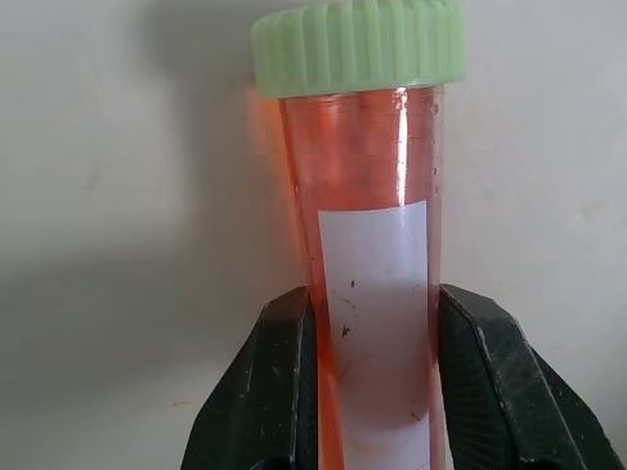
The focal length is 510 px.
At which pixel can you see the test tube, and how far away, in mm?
[370, 372], 89 mm

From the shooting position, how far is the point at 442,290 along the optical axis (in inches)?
3.75

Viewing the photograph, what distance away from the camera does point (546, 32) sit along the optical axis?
11.2cm

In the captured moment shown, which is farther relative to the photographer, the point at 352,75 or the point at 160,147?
the point at 160,147

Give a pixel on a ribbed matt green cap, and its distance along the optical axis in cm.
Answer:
[359, 43], 7.2 cm

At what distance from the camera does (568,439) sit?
2.30 inches

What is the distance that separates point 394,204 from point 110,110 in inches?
2.04

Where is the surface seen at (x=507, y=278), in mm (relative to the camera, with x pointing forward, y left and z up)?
(124, -48, -11)

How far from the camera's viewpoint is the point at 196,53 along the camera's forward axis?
92 mm

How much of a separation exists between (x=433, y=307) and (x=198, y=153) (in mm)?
52

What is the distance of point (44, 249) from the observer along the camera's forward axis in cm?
9.2

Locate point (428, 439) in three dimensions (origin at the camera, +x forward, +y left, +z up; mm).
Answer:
(97, -23, -40)

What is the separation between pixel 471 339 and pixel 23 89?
83mm

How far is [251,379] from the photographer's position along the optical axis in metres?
0.07

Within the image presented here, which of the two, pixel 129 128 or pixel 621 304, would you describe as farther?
pixel 621 304

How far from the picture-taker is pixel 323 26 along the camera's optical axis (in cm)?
7.2

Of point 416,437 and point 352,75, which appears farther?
point 416,437

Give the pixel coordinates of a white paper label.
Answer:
(375, 334)

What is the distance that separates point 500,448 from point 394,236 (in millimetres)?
35

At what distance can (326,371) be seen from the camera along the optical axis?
9.5 centimetres
